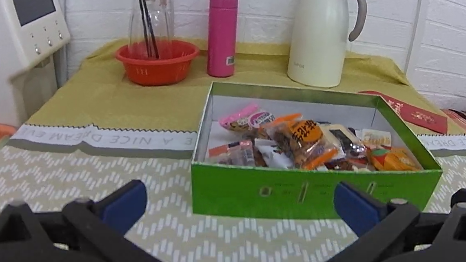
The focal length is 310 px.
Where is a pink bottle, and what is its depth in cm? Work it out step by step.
Position in the image: (222, 32)
Edge pixels: (208, 32), (236, 33)
Apparent span = √((236 - 208)² + (33 - 32)²) = 28 px
Actual span ≈ 6.2 cm
Distance from the camera = focal length × actual span / apparent span = 310 × 6.2 / 28 = 68.6 cm
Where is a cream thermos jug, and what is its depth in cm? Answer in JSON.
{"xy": [324, 30], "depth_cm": 62.7}
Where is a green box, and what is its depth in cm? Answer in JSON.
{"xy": [312, 189], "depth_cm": 28.7}
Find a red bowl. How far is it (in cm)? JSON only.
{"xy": [157, 63], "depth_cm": 55.5}
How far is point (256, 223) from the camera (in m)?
0.300
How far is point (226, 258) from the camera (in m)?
0.257
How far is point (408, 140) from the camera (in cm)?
36.9
